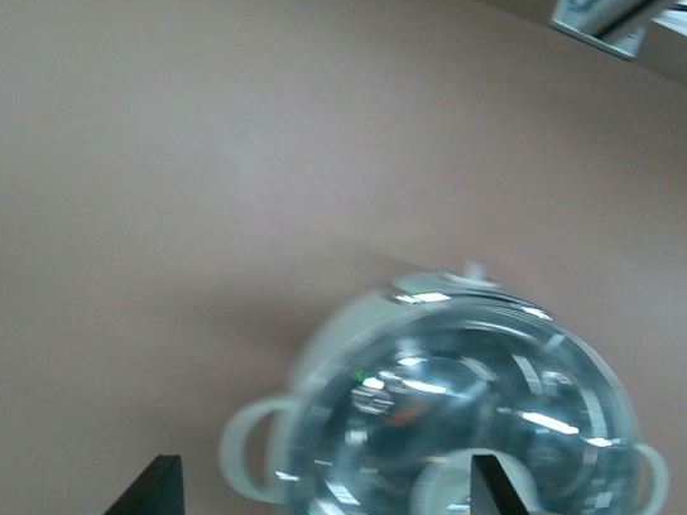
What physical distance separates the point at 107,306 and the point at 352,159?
0.811 feet

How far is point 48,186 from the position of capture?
419 millimetres

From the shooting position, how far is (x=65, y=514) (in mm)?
428

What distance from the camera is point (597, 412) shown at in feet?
1.052

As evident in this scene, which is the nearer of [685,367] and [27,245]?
[27,245]

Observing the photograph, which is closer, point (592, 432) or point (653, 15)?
point (592, 432)

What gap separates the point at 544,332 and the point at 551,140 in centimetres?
20.7

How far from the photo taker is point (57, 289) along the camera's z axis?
0.422 meters

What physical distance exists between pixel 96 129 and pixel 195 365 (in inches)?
8.53

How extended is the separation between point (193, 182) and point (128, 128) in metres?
0.070

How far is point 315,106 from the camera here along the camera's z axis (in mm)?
429

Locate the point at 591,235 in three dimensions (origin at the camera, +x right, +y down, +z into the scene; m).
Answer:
(0.231, -0.020, 0.448)

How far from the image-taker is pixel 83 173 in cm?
42.0

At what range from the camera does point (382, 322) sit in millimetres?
322

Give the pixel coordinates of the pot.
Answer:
(456, 441)

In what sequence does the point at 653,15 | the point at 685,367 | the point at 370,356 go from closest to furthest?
the point at 370,356, the point at 653,15, the point at 685,367

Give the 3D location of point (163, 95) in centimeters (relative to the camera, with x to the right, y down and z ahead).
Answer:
(-15.1, -13.6, 42.2)

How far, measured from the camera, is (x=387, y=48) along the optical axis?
0.431 meters
